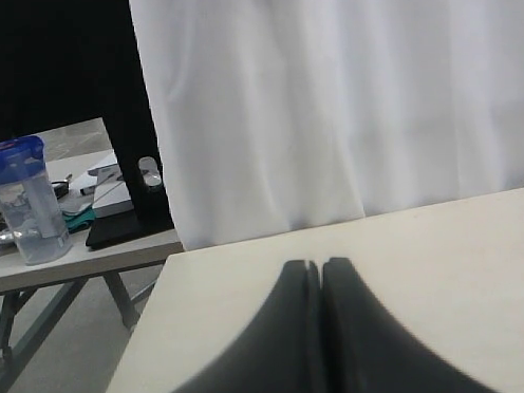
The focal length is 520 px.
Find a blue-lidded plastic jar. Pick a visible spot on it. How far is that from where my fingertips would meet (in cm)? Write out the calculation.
Where the fingertips would meet: at (324, 319), depth: about 12.0 cm
Blue-lidded plastic jar: at (12, 165), depth: about 72.4 cm
Ahead = object depth - fingertip depth = 72.4 - 12.0 = 60.4 cm
Right of the fingertips: about -42.2 cm
Down from the fingertips: about -5.3 cm
Straight-line distance = sqrt(ahead^2 + right^2 + down^2) = sqrt(60.4^2 + (-42.2)^2 + (-5.3)^2) = 73.9 cm
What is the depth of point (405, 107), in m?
0.685
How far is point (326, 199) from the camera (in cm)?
71.3
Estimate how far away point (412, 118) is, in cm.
69.1
